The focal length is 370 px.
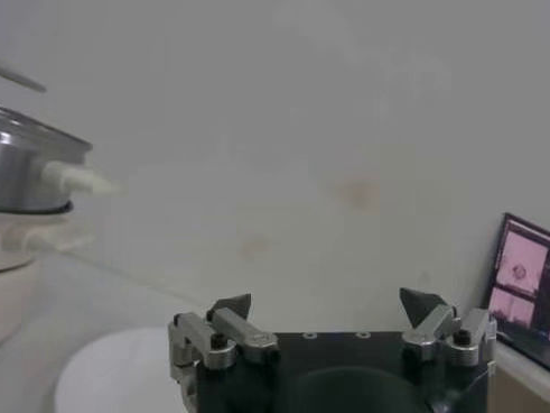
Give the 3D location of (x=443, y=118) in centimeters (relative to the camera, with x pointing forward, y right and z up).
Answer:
(73.8, 34.8, 18.2)

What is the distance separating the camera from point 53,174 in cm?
34.2

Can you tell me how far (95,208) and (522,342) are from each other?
813mm

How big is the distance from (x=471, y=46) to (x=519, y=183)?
0.310 m

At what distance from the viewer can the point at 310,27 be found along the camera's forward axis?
0.713 metres

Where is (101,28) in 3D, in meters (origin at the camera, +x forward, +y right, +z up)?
(0.691, -0.305, 0.314)

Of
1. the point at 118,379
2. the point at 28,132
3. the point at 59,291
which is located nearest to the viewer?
the point at 28,132

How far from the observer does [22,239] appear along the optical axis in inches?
13.35

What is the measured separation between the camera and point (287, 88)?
0.711 meters

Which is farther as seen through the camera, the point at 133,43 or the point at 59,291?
the point at 133,43

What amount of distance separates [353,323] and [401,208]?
254mm

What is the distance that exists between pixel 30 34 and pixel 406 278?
82.2 centimetres

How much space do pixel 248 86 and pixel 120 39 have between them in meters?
0.237

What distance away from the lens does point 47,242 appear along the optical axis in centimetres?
34.5

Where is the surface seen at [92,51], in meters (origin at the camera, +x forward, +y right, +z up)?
(0.691, -0.320, 0.274)

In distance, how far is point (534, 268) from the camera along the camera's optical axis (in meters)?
0.754

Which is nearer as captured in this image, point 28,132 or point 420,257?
point 28,132

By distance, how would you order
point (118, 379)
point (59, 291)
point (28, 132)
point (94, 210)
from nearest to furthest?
point (28, 132) < point (118, 379) < point (59, 291) < point (94, 210)

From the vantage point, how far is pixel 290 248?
72.0 cm

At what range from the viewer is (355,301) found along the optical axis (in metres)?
0.736

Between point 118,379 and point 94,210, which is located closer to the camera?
point 118,379

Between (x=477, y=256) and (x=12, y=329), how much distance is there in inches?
30.99

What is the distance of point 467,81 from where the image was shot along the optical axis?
2.429 feet
